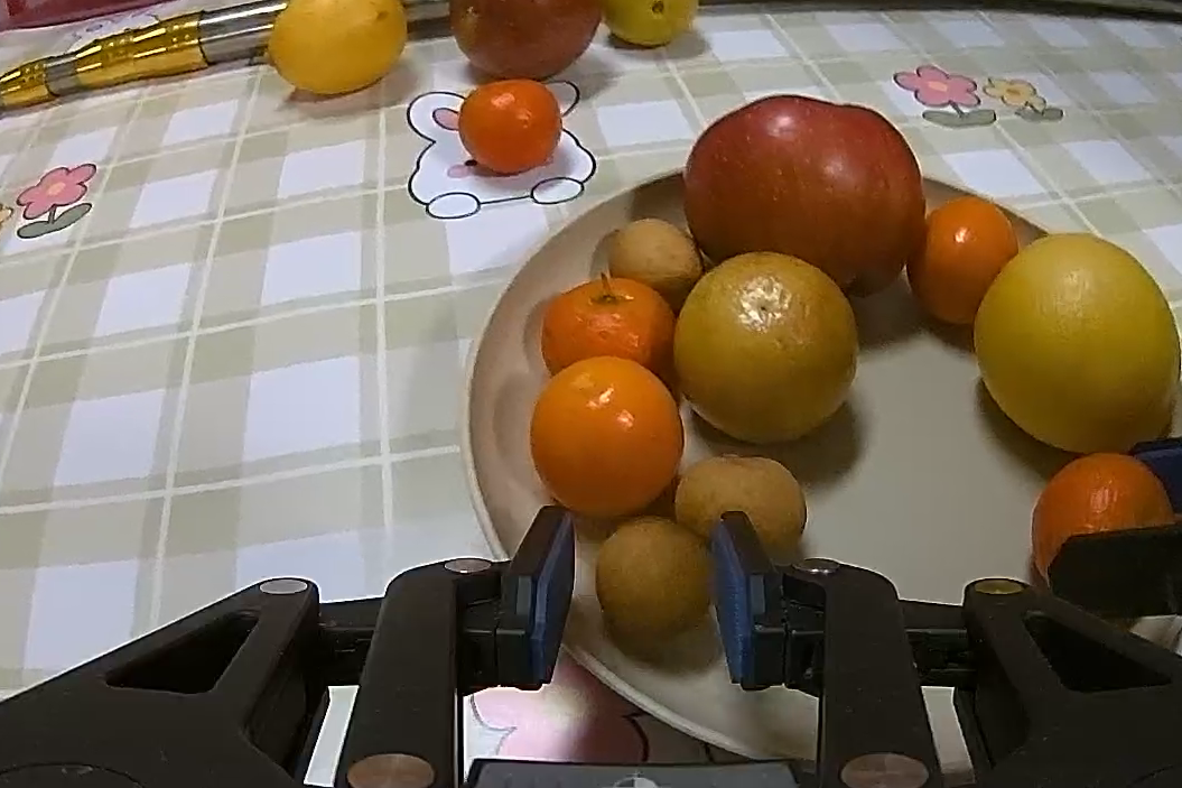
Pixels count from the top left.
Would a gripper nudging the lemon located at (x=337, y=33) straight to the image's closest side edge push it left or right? left
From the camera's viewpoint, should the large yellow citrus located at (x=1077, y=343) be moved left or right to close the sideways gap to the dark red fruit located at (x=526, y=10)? left
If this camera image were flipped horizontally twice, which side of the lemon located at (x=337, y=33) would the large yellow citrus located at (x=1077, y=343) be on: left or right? right
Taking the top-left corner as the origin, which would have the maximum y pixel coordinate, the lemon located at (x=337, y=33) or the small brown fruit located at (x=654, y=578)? the small brown fruit
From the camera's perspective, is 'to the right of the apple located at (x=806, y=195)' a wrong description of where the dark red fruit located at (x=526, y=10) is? yes
